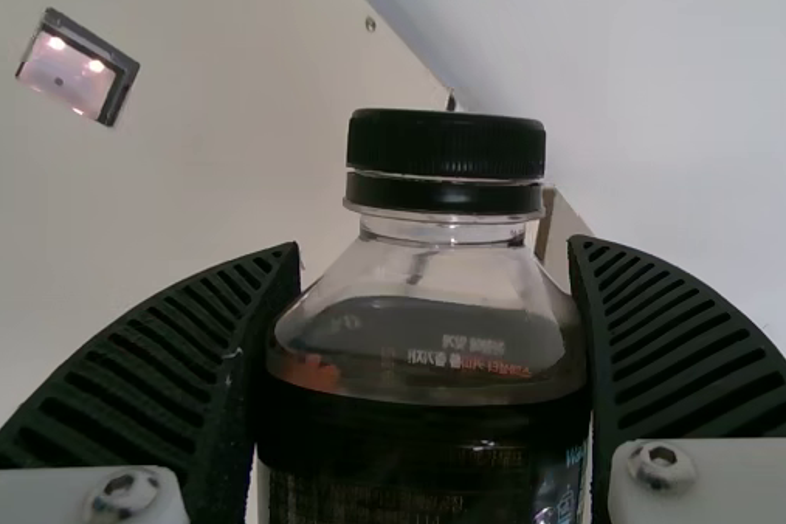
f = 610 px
Q: What would you say the width of the black cap @ 453,146 is?
A: 0.6 in.
Q: Quick one: depth of the black cap @ 453,146?
A: 3.9 in.
Q: Along its longest axis, how long is the black cap @ 453,146?
A: 1.4 in.
